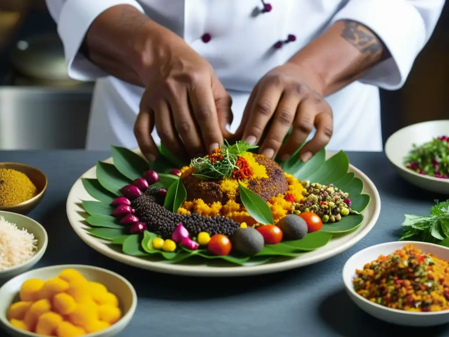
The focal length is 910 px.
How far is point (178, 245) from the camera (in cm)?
90.4
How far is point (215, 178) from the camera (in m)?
0.999
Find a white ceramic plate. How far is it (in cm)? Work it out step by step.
Position in the image: (219, 269)
Opposite edges: (75, 231), (360, 238)
Size in the image = √((360 − 75)² + (238 − 231)²) = 285 px
Actual size ≈ 28.2 cm
Distance from the camera = focal length × actual size / size in the image = 910 × 28.2 / 285 = 90.0 cm
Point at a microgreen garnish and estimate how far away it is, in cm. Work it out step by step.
Position in the image: (220, 161)
Opposite edges: (193, 174), (254, 145)
Size in the image = √((254 − 193)² + (174 − 145)²) = 68 px
Actual size ≈ 7.5 cm
Distance from the camera = focal length × actual size / size in the image = 910 × 7.5 / 68 = 100.4 cm
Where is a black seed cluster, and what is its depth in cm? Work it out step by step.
Position in the image: (171, 219)
Opposite edges: (132, 206), (235, 231)
Size in the image = √((235 − 132)² + (231 − 206)²) = 106 px
Actual size ≈ 10.9 cm
Distance from the camera = focal length × actual size / size in the image = 910 × 10.9 / 106 = 93.6 cm
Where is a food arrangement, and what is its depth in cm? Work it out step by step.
Position in the image: (223, 204)
Opposite edges: (82, 204), (367, 202)
Size in the image = √((367 − 82)² + (204 − 202)²) = 285 px
Actual size ≈ 30.8 cm
Distance from the camera = focal length × actual size / size in the image = 910 × 30.8 / 285 = 98.3 cm
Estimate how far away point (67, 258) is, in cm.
94.7
